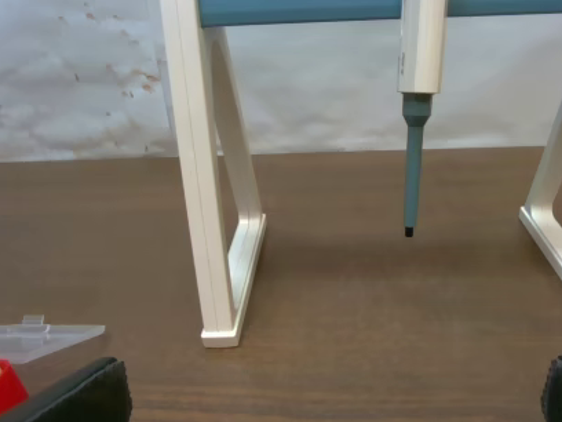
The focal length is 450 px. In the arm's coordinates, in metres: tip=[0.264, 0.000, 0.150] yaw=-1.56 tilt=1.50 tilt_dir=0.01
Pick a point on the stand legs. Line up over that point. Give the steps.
Stand legs: at (212, 179)
Where the gripper would land: below the image
Gap right in the image ≈ -0.083 m
Gap up in the image ≈ 0.190 m
Image right, in the arm's axes = (cos(yaw), sin(yaw)) = (cos(-1.56), sin(-1.56)) = (0.011, -1.000)
Image up, in the arm's axes = (-sin(yaw), cos(yaw)) = (1.000, 0.011)
Move = gap right · image right + gap up · image up = -0.083 · (0.011, -1.000) + 0.190 · (1.000, 0.011) = (0.189, 0.085) m
New position = tip + move = (0.264, 0.000) + (0.189, 0.085) = (0.453, 0.085) m
Distance to move = √(0.189² + 0.085²) = 0.207 m
Lined up already (within 0.02 m)? 0.207 ≥ 0.02, so no
